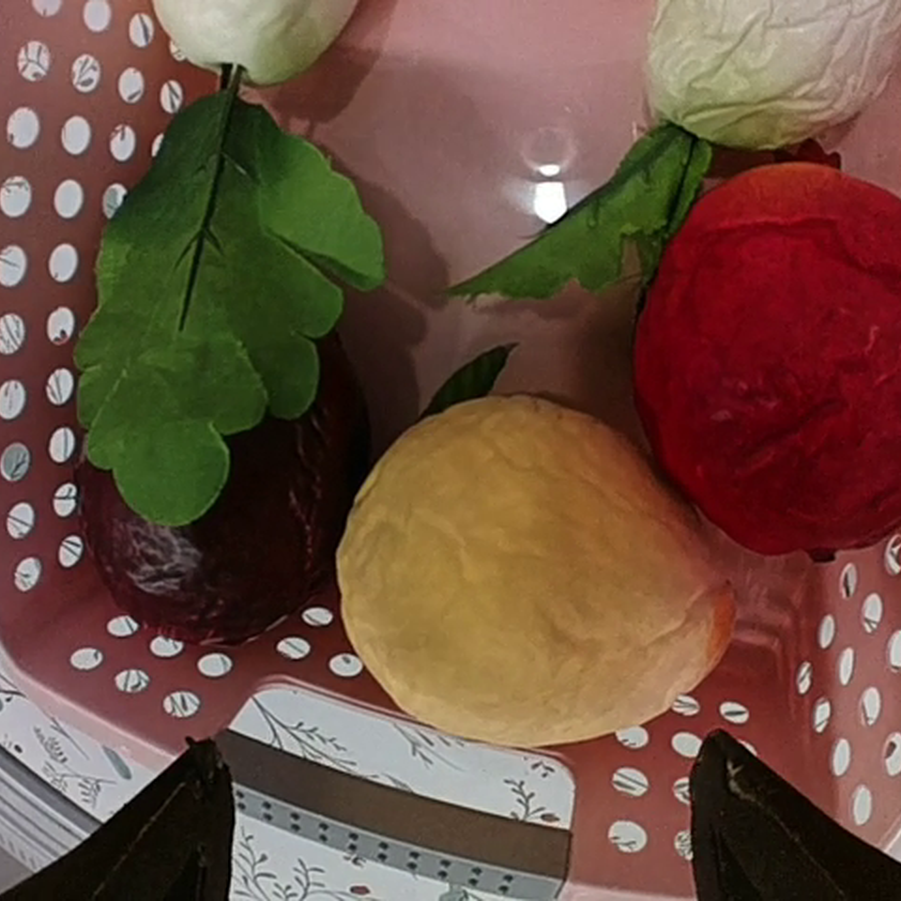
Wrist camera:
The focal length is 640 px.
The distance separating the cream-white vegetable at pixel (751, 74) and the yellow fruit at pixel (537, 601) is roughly 10.2 centimeters.
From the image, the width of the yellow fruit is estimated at 6.3 centimeters.
